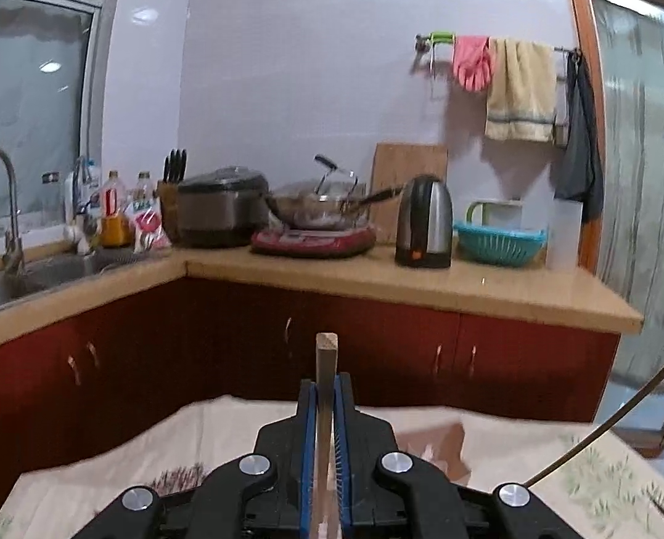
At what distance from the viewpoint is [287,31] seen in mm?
1322

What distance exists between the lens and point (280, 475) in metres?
0.077

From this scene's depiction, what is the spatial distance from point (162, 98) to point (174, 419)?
143.6 centimetres

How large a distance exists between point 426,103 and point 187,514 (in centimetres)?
135.4

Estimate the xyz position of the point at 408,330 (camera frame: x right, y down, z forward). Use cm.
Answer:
(16.4, 12.9, 79.1)

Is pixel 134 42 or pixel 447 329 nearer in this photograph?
pixel 447 329

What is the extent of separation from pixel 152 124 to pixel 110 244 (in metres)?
0.630

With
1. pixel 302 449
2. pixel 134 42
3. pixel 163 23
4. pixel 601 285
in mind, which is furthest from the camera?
pixel 163 23

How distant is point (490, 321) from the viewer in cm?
72.5

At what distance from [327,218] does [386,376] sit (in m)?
0.463

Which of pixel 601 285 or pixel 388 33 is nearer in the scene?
pixel 601 285

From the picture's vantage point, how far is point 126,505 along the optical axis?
58 mm

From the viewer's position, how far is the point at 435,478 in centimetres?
7.1

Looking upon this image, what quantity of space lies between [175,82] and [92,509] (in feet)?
5.684

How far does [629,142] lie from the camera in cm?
113.3

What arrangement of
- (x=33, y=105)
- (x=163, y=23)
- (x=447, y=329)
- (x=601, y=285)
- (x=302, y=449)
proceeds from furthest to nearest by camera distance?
(x=163, y=23) → (x=33, y=105) → (x=601, y=285) → (x=447, y=329) → (x=302, y=449)

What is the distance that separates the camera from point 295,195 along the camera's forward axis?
102.8 centimetres

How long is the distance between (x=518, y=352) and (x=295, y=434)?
75.3 cm

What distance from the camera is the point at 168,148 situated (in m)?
1.553

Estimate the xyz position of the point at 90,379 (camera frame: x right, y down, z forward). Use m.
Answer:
(-0.531, 0.234, 0.684)

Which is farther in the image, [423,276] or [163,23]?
[163,23]

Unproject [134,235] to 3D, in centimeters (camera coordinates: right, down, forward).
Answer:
(-65.4, -12.1, 113.0)

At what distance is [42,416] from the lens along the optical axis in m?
0.554
